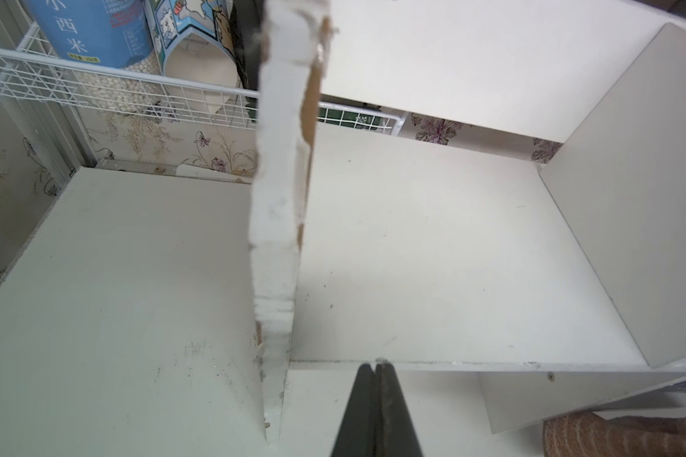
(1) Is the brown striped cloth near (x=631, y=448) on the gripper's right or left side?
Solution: right
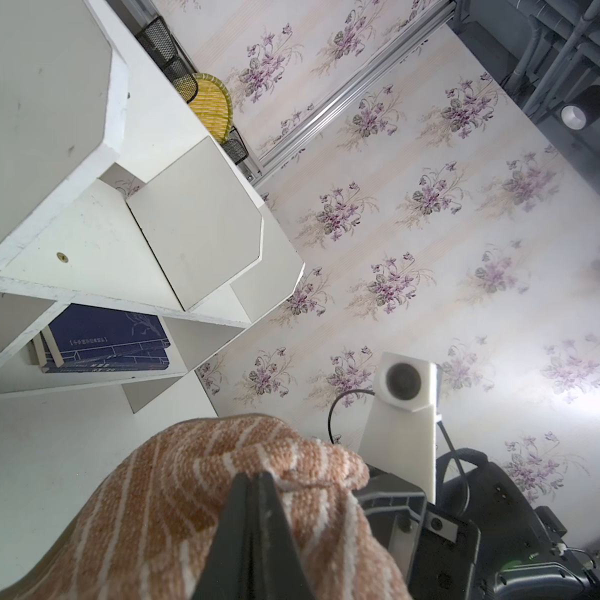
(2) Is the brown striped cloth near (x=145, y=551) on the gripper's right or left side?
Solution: left
